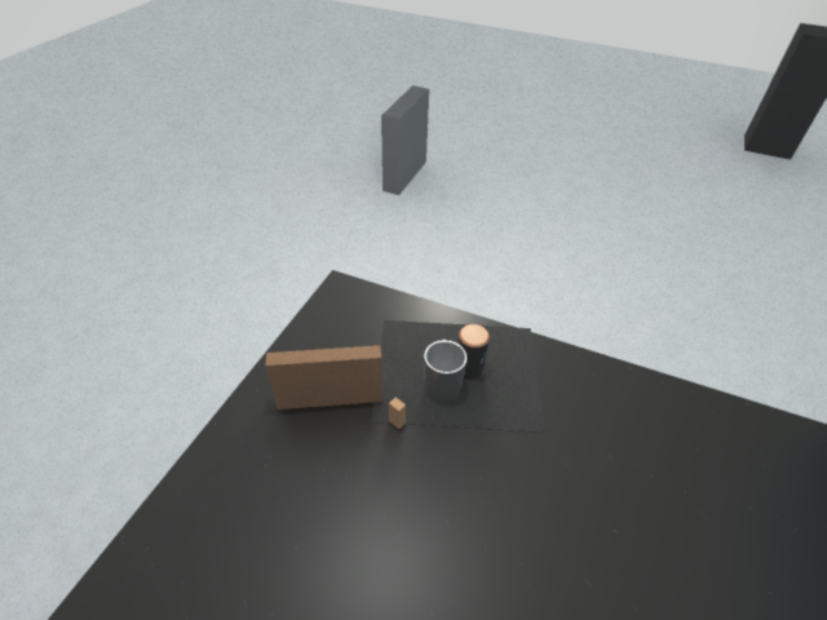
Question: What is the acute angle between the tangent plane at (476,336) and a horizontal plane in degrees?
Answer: 0 deg.

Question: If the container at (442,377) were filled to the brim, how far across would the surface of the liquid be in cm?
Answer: 8 cm.

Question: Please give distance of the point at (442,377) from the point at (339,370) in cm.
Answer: 21 cm.

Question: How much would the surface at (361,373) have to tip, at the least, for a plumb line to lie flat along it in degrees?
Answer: 0 deg.

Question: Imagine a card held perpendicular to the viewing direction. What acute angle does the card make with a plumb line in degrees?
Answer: 45 deg.

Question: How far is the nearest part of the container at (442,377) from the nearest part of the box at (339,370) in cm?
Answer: 9 cm.

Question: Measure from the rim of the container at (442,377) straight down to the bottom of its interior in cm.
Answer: 10 cm.

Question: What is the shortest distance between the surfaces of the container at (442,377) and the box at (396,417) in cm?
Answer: 8 cm.

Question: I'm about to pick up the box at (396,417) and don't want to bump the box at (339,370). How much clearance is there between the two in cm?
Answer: 5 cm.

